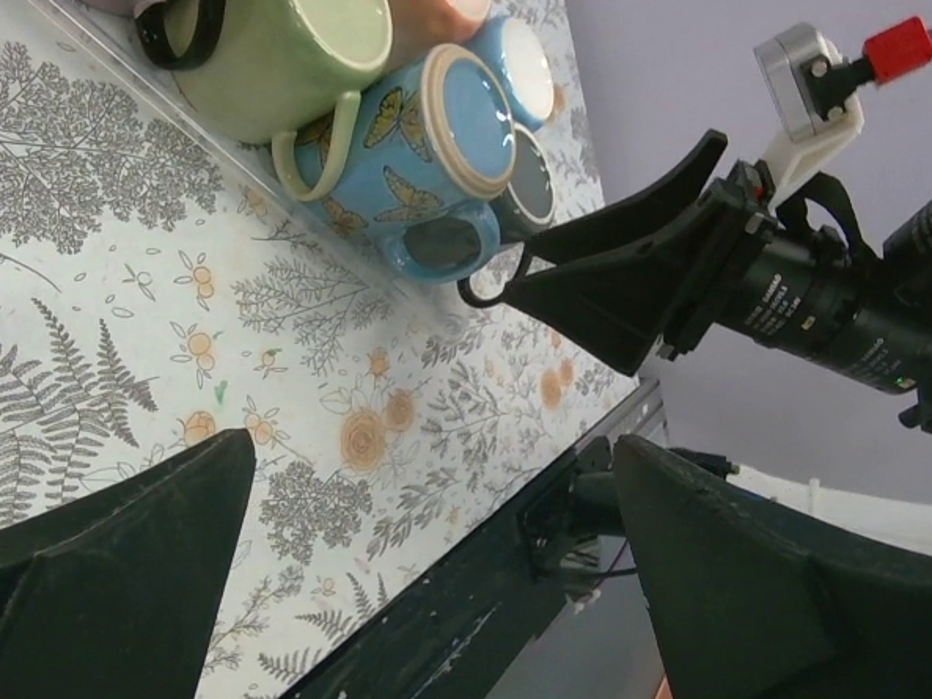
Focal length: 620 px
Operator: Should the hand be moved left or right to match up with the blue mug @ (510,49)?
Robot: right
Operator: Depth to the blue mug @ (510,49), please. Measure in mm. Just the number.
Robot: 416
